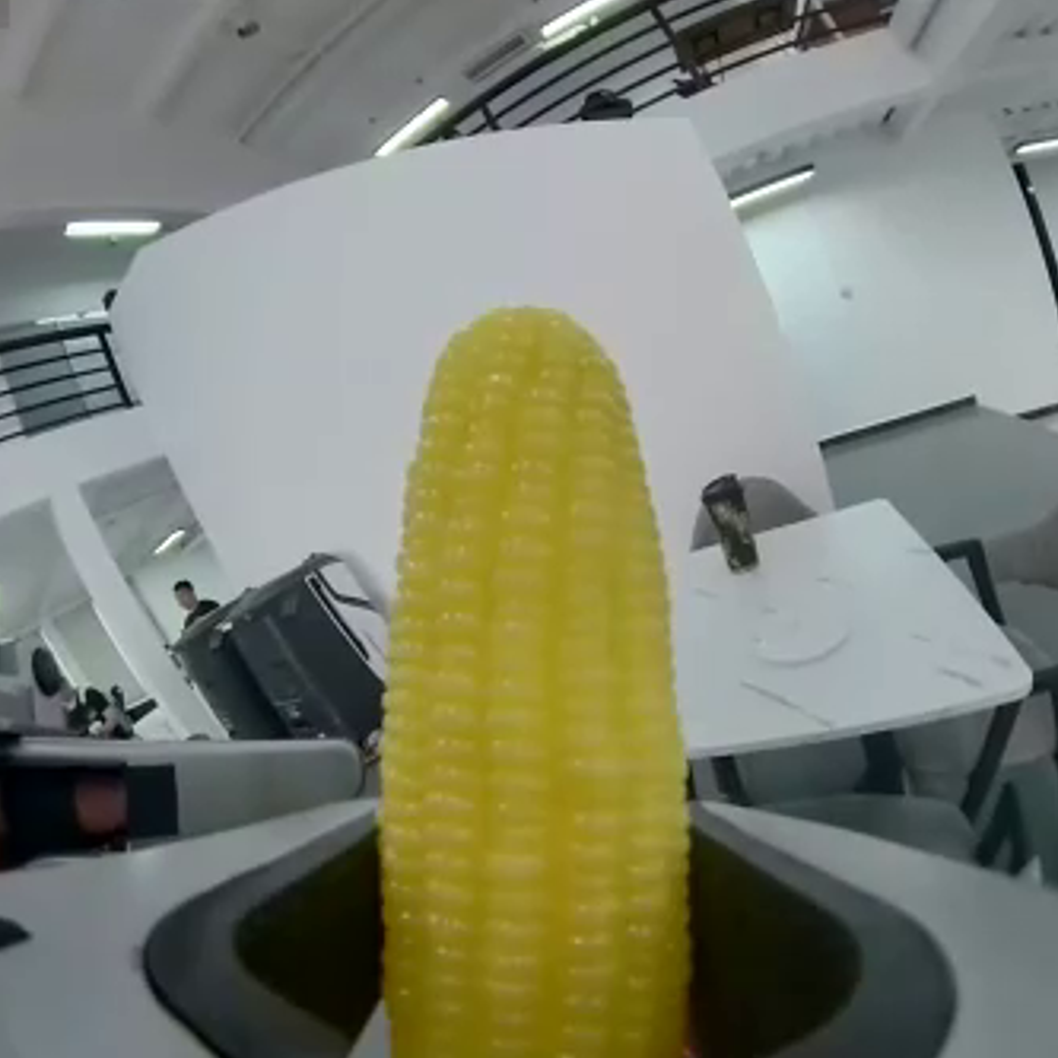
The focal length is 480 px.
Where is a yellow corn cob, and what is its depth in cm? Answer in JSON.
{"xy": [535, 748], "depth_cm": 8.0}
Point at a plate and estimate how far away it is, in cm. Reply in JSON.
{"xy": [799, 630], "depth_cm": 68.6}
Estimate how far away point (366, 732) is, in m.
2.47
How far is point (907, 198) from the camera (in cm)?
265.1
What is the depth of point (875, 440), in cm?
356.9
